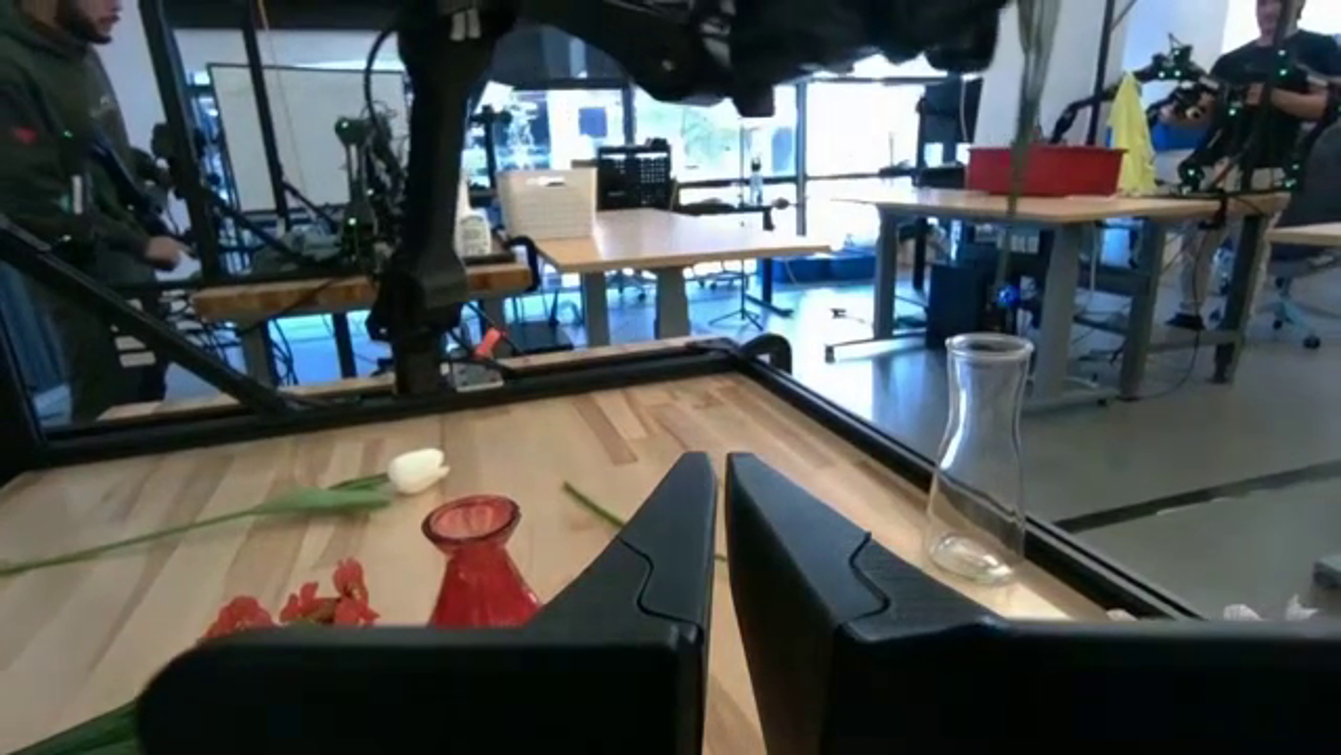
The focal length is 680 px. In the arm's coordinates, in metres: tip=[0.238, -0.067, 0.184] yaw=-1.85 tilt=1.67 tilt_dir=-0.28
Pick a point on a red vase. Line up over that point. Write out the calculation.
Red vase: pixel (487, 598)
Going straight down, the gripper lands: below the image
Error right in the image ~ -0.094 m
Error up in the image ~ 0.160 m
Image right, in the arm's axes = (cos(yaw), sin(yaw)) = (cos(-1.85), sin(-1.85)) = (-0.276, -0.961)
Image up, in the arm's axes = (-sin(yaw), cos(yaw)) = (0.961, -0.276)
Move = error right * image right + error up * image up = -0.094 * (-0.276, -0.961) + 0.160 * (0.961, -0.276) = (0.180, 0.046) m
Target = tip + move = (0.238, -0.067) + (0.180, 0.046) = (0.418, -0.021) m
Length of the move = sqrt(0.180**2 + 0.046**2) = 0.186 m
Lined up to begin with (within 0.02 m)? 0.186 >= 0.02, so no
